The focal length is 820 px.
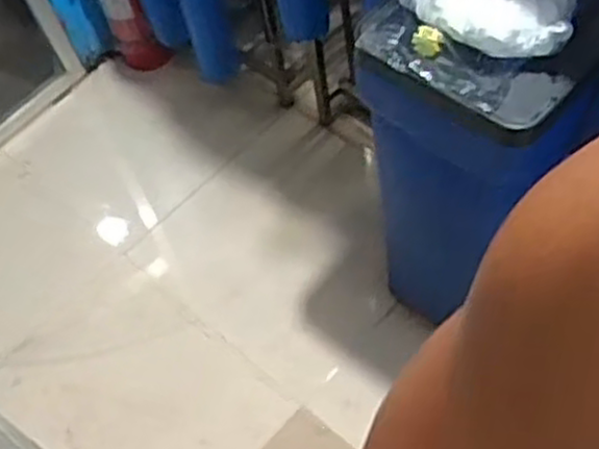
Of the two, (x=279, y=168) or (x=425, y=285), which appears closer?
(x=425, y=285)

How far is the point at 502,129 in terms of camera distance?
1103 mm

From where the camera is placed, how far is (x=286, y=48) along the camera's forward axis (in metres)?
2.097

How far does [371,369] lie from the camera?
1.682 meters

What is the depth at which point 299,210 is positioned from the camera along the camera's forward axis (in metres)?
1.928

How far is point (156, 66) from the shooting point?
2.345 m

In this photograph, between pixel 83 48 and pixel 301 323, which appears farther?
pixel 83 48

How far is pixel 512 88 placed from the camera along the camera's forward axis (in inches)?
43.64

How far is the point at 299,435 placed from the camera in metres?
1.625

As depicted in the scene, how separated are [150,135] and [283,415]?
102.1 centimetres

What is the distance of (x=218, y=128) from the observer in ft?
7.421

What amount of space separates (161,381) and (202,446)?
0.598 feet

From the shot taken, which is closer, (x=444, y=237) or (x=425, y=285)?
(x=444, y=237)

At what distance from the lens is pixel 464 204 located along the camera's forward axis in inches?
52.58

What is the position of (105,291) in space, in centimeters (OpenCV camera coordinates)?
(-44.5, 15.4, 192.0)

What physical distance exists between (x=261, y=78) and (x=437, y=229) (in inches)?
34.64

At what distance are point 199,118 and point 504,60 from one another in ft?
4.158

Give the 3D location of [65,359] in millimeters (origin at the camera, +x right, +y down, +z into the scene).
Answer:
(-524, 304, 1878)

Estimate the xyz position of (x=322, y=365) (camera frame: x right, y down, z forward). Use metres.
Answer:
(0.048, 0.287, 1.669)

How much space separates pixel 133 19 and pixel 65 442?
109.9cm

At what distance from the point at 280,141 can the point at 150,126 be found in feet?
1.247

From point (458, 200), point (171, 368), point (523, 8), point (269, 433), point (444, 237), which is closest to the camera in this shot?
point (523, 8)

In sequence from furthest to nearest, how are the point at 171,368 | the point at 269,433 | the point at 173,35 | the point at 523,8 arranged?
the point at 173,35 → the point at 171,368 → the point at 269,433 → the point at 523,8
